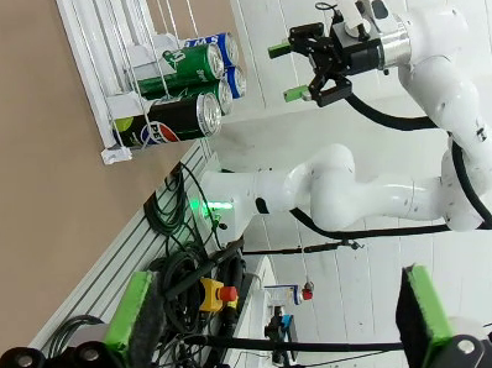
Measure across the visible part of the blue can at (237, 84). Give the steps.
Real span ≈ 4.8 cm
Edges: (230, 66), (242, 95)
Span in pixels = √((242 − 230)² + (95 − 66)²) = 31 px
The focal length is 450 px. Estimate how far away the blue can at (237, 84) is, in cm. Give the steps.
Depth = focal length × real span / span in pixels = 450 × 4.8 / 31 = 69.7 cm
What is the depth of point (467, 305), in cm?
219.8
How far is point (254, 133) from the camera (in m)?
2.23
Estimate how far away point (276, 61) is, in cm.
206.4
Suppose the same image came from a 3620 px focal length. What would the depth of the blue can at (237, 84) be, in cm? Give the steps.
Depth = focal length × real span / span in pixels = 3620 × 4.8 / 31 = 560.5 cm
